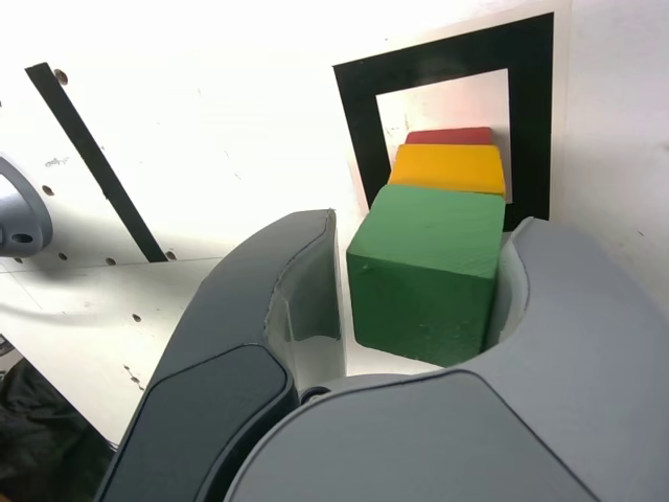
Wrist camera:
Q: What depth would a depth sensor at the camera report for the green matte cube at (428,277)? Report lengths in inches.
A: 4.1 inches.
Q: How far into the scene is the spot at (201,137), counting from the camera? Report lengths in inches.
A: 9.6 inches.
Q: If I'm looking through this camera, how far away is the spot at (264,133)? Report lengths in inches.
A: 9.1 inches.
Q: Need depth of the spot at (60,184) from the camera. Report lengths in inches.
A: 11.8 inches.
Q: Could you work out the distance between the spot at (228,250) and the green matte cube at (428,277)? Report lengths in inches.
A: 8.5 inches.
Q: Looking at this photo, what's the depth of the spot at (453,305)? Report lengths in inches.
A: 4.1 inches.
